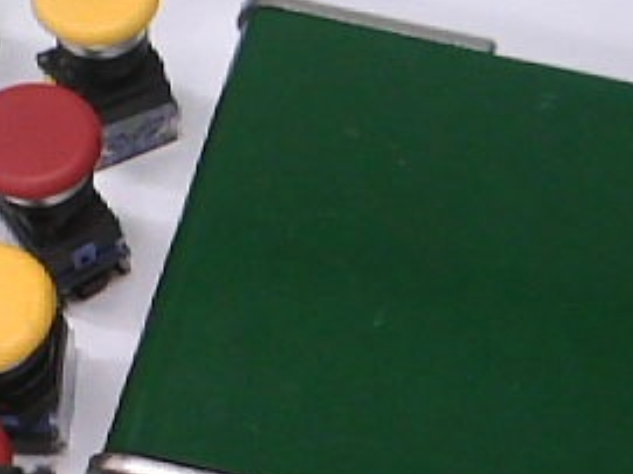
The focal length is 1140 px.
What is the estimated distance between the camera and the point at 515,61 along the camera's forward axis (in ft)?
1.158

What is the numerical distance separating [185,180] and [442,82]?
108 millimetres

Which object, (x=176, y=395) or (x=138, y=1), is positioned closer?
(x=176, y=395)

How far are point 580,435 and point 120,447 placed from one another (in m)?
0.119

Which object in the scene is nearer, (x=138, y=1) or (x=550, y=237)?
(x=550, y=237)

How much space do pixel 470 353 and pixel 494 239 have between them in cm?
3.6

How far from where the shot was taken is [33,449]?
35.4 cm

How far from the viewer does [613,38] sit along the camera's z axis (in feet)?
1.457

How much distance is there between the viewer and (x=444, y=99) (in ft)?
1.132

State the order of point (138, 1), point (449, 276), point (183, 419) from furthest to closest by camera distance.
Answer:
point (138, 1) → point (449, 276) → point (183, 419)

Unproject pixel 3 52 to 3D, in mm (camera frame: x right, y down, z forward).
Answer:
(-116, -68, 434)

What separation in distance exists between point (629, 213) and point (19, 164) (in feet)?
0.570

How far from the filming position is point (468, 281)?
0.317 m

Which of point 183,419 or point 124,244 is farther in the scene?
point 124,244

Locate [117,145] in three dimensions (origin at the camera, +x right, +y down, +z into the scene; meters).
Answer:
(-0.069, -0.032, 0.403)

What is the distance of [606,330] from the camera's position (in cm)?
31.1

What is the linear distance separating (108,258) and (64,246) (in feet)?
0.077

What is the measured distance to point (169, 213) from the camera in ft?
1.323

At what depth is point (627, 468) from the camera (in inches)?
11.51

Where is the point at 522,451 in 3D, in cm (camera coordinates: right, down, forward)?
(5.3, 5.6, 29.3)

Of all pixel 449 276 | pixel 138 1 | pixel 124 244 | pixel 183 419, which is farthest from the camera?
pixel 124 244

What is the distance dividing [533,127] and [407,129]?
0.125 ft

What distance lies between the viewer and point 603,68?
43.7cm
